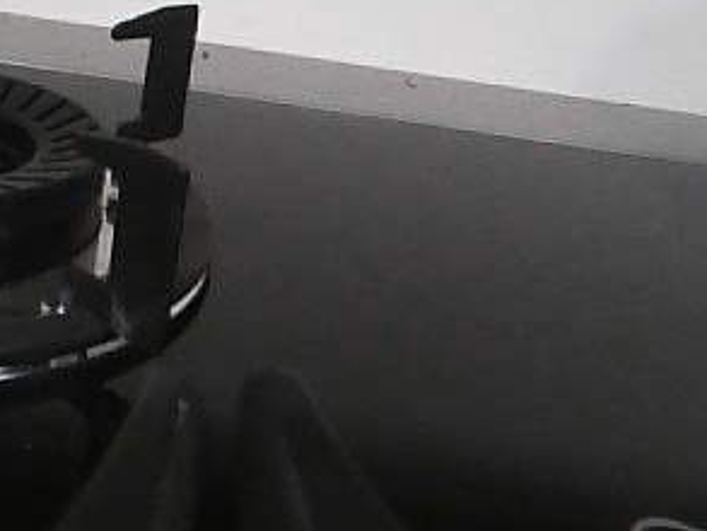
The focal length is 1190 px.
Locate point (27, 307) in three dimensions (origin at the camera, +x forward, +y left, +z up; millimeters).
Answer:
(295, 81, -11)

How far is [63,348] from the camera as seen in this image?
0.285 meters

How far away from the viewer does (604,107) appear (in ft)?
1.985

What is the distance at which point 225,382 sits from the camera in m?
0.304

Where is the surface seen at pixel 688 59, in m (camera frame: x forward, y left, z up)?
(0.629, -0.172, 0.107)

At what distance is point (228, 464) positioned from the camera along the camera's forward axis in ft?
0.893

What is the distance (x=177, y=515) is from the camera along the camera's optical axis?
0.089m

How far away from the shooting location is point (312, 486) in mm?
92

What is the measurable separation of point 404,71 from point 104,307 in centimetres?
34.8

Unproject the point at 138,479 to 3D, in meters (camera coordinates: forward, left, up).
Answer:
(0.091, 0.016, -0.016)

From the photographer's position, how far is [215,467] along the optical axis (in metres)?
0.271

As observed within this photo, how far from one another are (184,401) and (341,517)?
0.86 inches

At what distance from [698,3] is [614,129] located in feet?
0.305

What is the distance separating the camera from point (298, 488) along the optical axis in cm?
9.2

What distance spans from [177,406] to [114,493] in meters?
0.015

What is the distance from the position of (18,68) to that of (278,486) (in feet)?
1.479

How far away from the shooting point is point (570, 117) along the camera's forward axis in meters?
0.583
